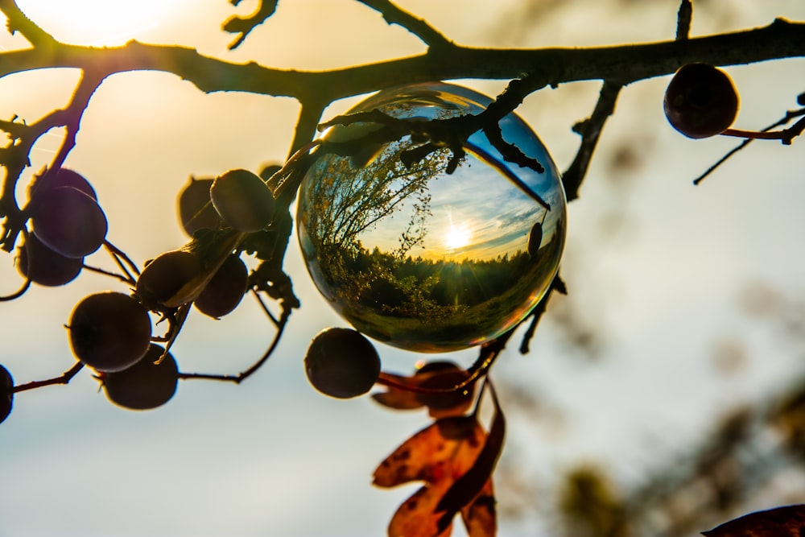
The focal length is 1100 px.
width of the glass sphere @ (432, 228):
4 cm.
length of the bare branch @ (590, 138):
2 cm.
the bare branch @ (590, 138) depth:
19 cm.
